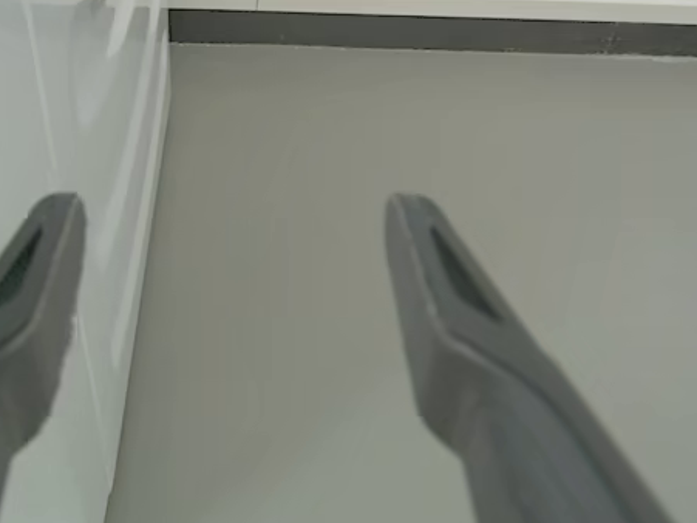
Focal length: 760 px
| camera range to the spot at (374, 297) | 64 cm |
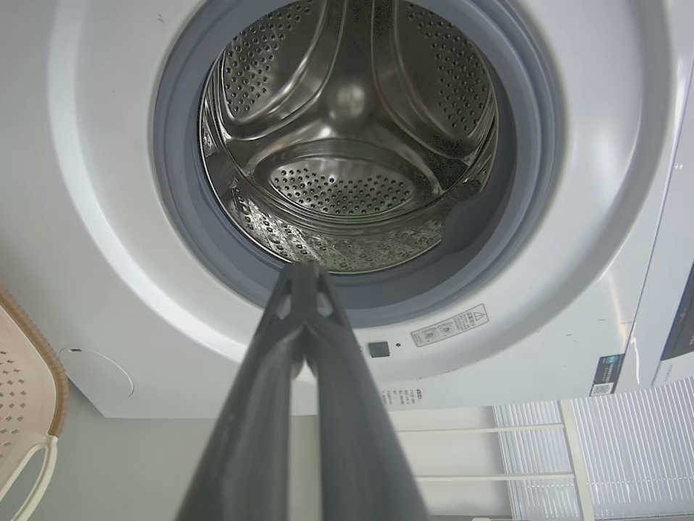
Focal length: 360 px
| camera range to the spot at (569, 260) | 34 cm |
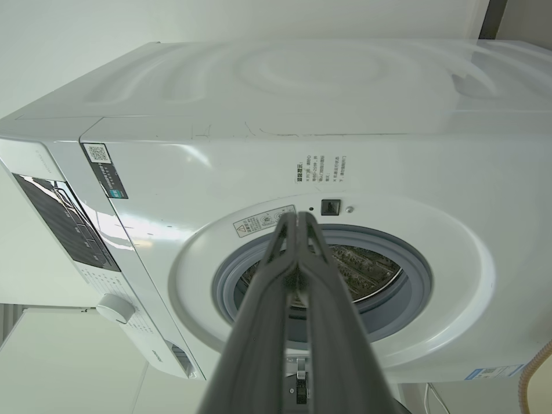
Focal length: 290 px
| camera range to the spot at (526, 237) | 32 cm |
